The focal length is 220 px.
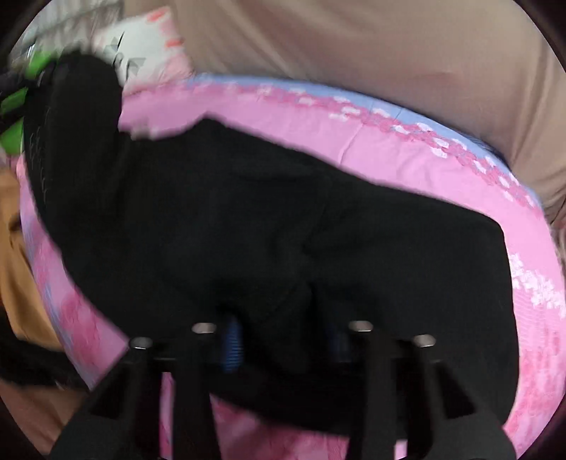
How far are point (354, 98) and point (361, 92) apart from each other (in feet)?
0.129

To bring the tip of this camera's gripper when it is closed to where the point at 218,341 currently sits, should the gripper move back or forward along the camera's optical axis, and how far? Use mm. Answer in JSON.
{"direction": "back", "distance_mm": 54}

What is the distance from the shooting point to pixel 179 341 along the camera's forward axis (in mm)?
70

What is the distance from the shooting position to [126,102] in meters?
0.469

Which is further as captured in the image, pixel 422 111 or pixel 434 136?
pixel 422 111

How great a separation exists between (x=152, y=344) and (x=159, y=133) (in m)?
0.349

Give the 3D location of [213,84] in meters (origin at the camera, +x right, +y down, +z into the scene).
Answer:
(-0.194, -0.413, 0.491)

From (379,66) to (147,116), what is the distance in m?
0.509

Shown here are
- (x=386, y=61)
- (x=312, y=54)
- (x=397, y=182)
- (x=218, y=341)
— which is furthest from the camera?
(x=312, y=54)

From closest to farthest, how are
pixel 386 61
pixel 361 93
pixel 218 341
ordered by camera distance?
1. pixel 218 341
2. pixel 386 61
3. pixel 361 93

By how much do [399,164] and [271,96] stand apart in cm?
30.9

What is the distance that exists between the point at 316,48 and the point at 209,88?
0.293 metres

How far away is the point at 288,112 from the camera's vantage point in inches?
13.63

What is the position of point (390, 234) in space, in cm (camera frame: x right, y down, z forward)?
(9.2, 0.3, 16.8)

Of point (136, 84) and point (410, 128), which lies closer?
point (410, 128)

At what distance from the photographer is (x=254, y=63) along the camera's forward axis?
0.484 m

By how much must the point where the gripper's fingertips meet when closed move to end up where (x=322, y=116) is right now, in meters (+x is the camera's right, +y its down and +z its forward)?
(0.071, -0.238, 0.211)

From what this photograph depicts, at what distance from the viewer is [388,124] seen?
347 millimetres

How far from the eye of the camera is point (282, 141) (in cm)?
27.4

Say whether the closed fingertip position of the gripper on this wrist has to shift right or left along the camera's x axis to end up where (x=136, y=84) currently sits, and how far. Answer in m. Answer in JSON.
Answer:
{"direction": "left", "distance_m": 0.479}

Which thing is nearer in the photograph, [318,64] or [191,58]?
[318,64]

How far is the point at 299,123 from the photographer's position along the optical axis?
315mm

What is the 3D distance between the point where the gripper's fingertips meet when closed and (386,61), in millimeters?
476

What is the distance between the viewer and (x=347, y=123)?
33.0 centimetres

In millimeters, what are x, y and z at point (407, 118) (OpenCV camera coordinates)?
(280, -250, 376)

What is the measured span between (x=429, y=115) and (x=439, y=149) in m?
0.166

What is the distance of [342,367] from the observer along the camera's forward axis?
63mm
